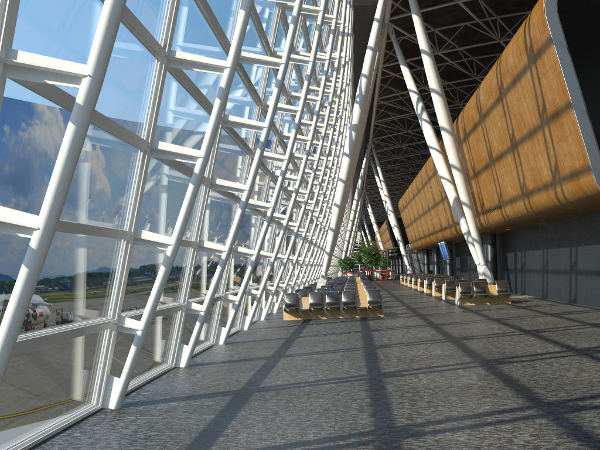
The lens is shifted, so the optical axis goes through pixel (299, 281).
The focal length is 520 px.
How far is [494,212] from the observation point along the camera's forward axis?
824 inches

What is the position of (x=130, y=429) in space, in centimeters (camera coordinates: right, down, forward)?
(-184, 161, 560)

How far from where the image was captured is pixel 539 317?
14404mm

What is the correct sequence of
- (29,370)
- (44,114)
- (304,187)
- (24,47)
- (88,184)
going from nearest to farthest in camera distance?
(24,47)
(44,114)
(29,370)
(88,184)
(304,187)

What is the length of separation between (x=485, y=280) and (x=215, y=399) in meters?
18.3

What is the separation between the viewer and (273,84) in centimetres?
1271

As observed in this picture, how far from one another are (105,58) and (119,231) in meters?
2.74

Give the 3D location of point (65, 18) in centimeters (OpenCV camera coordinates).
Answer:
(-200, -224, 441)

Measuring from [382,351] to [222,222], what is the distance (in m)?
4.16

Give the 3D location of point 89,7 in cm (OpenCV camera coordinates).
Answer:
(-192, -249, 471)

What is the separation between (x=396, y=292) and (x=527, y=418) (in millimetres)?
25938

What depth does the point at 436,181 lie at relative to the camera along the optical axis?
3029 cm

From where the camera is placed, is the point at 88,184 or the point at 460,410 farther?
the point at 460,410

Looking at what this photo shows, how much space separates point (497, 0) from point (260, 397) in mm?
33931

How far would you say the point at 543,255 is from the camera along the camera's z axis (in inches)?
825

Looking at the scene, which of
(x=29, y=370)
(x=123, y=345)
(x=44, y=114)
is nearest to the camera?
(x=44, y=114)

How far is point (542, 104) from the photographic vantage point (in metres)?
13.8

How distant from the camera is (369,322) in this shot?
15059mm

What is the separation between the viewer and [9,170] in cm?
413

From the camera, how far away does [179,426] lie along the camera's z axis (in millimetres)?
5631

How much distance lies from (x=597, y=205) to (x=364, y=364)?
985 centimetres

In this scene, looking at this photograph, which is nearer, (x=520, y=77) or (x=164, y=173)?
(x=164, y=173)

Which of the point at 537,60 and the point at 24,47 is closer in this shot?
the point at 24,47
